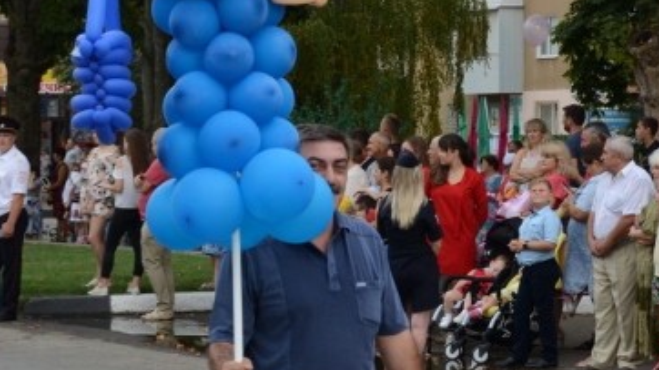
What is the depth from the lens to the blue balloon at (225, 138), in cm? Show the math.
Edges: (229, 110), (230, 173)
Physical span across the view: about 18.8 cm
Apparent span = sqrt((230 - 229)^2 + (173 - 110)^2) = 63 px
Focal length: about 2020 px
Depth = focal length * physical span / apparent span = 2020 * 18.8 / 63 = 602.8 cm
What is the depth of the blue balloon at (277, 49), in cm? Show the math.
Edges: (275, 26), (275, 78)
Physical span across the view: about 16.1 cm
Apparent span = 78 - 26 = 52 px
Depth = focal length * physical span / apparent span = 2020 * 16.1 / 52 = 625.4 cm
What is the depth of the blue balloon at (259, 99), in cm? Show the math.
Edges: (234, 86), (280, 115)
Physical span across the view: about 16.5 cm
Apparent span = sqrt((280 - 234)^2 + (115 - 86)^2) = 54 px
Depth = focal length * physical span / apparent span = 2020 * 16.5 / 54 = 617.2 cm
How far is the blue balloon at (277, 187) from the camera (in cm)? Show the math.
Edges: (276, 148), (276, 225)
Physical span across the view: about 22.0 cm
Apparent span = 225 - 148 = 77 px
Depth = focal length * physical span / apparent span = 2020 * 22.0 / 77 = 577.1 cm
